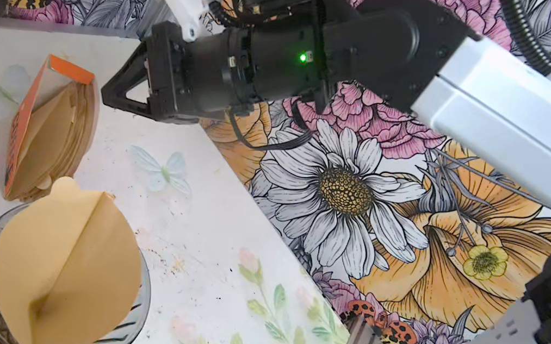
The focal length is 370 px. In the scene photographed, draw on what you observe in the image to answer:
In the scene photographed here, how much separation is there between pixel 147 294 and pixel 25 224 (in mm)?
88

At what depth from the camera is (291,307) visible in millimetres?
620

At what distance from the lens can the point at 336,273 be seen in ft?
2.52

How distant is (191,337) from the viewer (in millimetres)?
448

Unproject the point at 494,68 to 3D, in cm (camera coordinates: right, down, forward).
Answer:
(13.3, -5.8, 25.3)

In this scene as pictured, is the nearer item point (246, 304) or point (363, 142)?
point (246, 304)

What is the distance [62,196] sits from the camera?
22.8cm

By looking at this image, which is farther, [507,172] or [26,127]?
[26,127]

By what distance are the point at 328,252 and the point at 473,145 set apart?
52.2cm

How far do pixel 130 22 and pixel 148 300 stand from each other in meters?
0.70

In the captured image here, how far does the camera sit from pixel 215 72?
0.973 feet

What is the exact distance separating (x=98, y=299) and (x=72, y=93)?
272 millimetres

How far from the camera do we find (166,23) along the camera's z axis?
285mm

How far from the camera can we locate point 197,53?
0.30 meters

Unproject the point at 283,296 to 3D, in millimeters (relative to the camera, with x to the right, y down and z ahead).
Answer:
(11, 203, 623)

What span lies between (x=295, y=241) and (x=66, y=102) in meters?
0.52

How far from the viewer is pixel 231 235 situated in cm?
62.2

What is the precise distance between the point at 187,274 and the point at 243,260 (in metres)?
0.12

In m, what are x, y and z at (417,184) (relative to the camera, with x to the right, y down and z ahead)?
(0.241, 0.024, 0.671)

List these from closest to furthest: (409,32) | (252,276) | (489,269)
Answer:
1. (409,32)
2. (252,276)
3. (489,269)

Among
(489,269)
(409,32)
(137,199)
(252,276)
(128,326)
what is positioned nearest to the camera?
(128,326)

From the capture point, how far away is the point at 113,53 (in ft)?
2.25

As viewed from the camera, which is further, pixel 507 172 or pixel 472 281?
pixel 472 281
